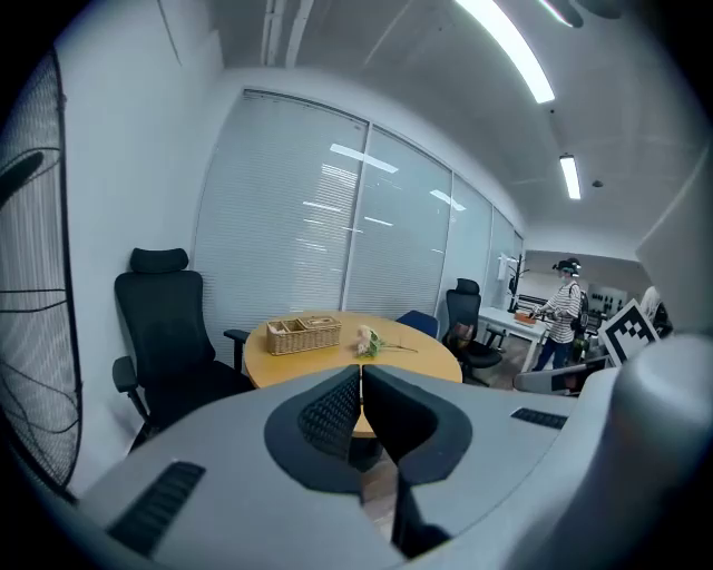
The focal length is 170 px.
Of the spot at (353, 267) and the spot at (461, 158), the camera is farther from the spot at (461, 158).
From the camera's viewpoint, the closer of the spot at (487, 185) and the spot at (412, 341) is the spot at (412, 341).
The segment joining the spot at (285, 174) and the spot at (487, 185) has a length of 264.0 cm.
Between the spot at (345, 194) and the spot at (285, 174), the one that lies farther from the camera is the spot at (345, 194).
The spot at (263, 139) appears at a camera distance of 79.9 cm.
